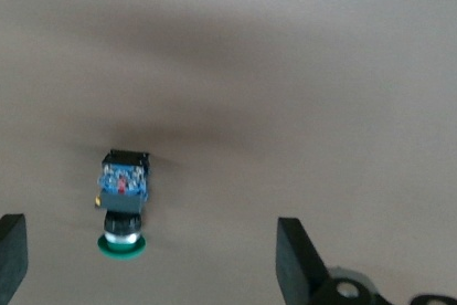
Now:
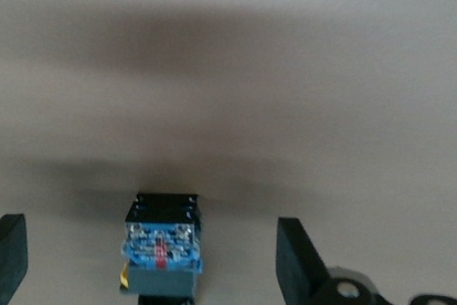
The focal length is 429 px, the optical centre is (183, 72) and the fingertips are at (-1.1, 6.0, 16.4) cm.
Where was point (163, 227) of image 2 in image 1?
[125, 168]
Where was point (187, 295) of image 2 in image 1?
[136, 212]
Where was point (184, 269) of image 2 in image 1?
[135, 195]
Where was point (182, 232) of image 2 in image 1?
[136, 172]
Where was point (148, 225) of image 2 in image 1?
[115, 166]
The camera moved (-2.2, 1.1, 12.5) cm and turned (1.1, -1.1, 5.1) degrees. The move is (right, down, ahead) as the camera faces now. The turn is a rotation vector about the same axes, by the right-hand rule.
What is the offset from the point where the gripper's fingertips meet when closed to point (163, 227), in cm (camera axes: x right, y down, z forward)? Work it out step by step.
In image 1: (125, 168)
Lens distortion: small
Corrected for the turn = (125, 168) rotated by (-1.1, 1.1, -5.1) degrees = (142, 181)
Shift in y = 181 − 227 = -46 px
Pixels from centre = 181 − 72 = 109 px
Depth = (focal length × move down − pixels from centre × move ahead) ÷ shift = (429 × 1.1 − 109 × 12.5) ÷ (-46) = (471.9 − 1362.5) ÷ (-46) = -890.6 ÷ (-46) = 19.4 cm
Right of the camera = (x − centre x) × depth ÷ focal length = (163 − 183) × 19.4 ÷ 429 = -0.9 cm
Down from the camera = (y − centre y) × depth ÷ focal length = (227 − 72) × 19.4 ÷ 429 = 7.0 cm
From the fingertips = (right, down, depth) − fingertips = (-0.9, 7.0, 19.4) − (-1.1, 6.0, 16.4) = (0.2, 1.0, 3.0) cm
Between the fingers? no
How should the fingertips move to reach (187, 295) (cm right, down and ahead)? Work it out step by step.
In image 1: (136, 212)
Lens distortion: small
Corrected for the turn = (136, 212) rotated by (-1.1, 1.1, -5.1) degrees = (157, 224)
Shift in y = 224 − 295 = -71 px
Pixels from centre = 224 − 72 = 152 px
Depth = (focal length × move down − pixels from centre × move ahead) ÷ shift = (429 × 1.1 − 152 × 12.5) ÷ (-71) = (471.9 − 1900) ÷ (-71) = -1428.1 ÷ (-71) = 20.1 cm
Right of the camera ≈ 0.2 cm
Down from the camera ≈ 10.6 cm
From the fingertips = (right, down, depth) − fingertips = (0.2, 10.6, 20.1) − (-1.1, 6.0, 16.4) = (1.3, 4.6, 3.7) cm
Between the fingers? no
